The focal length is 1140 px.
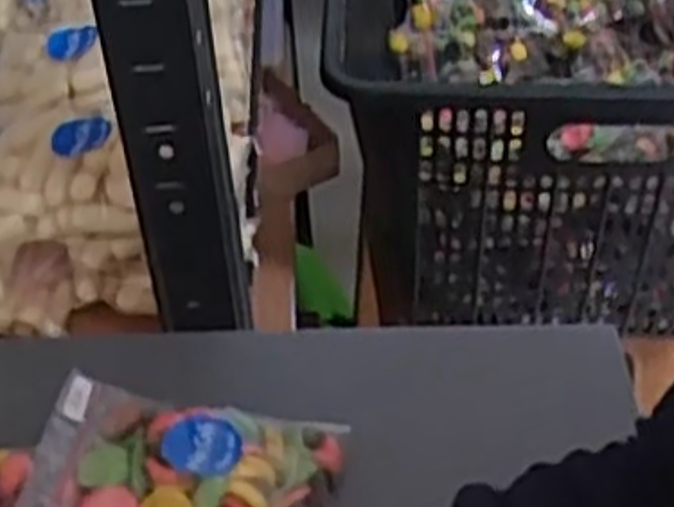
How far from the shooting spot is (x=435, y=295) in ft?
3.335

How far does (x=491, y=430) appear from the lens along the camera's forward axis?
510 mm

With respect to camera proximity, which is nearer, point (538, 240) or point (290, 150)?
point (538, 240)

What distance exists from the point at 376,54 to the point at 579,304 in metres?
0.416

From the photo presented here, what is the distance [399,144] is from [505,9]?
37.2 centimetres

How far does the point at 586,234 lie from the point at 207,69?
1.763 ft

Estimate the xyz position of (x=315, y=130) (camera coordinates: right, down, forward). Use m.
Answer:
(-0.024, -0.134, 1.238)

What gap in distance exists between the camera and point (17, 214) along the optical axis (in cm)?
52.5

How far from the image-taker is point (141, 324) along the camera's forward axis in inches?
21.96

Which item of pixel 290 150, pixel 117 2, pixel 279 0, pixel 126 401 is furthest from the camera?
pixel 279 0

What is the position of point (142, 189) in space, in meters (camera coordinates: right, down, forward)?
(-0.081, -0.027, 0.475)

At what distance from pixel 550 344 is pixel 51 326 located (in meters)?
0.234

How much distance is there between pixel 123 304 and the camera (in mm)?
562

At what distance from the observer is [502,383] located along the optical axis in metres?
0.507

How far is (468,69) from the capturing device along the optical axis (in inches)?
48.40

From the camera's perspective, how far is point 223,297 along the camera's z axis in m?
0.529

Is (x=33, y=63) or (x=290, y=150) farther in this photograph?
(x=290, y=150)

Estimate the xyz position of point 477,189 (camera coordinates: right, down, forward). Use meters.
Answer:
(0.110, -0.051, 0.909)

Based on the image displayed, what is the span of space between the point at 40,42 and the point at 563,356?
0.330 meters

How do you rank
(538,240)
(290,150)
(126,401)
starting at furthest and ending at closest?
(290,150) → (538,240) → (126,401)

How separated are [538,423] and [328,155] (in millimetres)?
748

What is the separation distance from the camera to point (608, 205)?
35.65 inches
